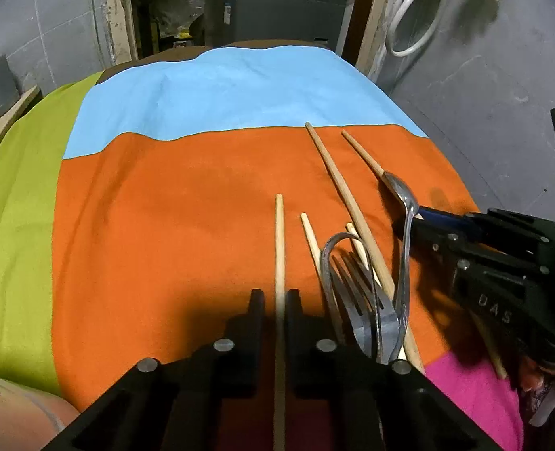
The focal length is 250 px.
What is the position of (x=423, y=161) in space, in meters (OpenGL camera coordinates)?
(0.134, 0.060, -0.194)

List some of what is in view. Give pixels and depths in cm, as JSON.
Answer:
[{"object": "orange cloth", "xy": [169, 224], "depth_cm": 13.1}, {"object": "fork", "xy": [363, 296], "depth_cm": 12.1}]

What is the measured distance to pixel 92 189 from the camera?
130 millimetres

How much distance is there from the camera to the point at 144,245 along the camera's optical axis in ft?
0.402

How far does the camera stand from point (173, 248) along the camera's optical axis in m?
0.125

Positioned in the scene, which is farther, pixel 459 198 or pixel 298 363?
pixel 459 198

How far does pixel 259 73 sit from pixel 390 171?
0.544 feet

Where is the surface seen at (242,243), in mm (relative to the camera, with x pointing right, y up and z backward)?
(-19, -10, -134)

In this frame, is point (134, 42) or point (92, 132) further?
point (134, 42)

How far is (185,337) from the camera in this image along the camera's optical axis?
103mm

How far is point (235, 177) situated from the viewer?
0.157 m

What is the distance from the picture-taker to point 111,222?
124mm

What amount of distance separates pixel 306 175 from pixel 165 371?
0.467 ft

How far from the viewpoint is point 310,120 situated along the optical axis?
197 mm

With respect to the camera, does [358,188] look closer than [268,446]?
No

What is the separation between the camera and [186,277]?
11.9cm

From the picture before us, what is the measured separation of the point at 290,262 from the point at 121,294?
93mm

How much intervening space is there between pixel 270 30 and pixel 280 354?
41.32 inches
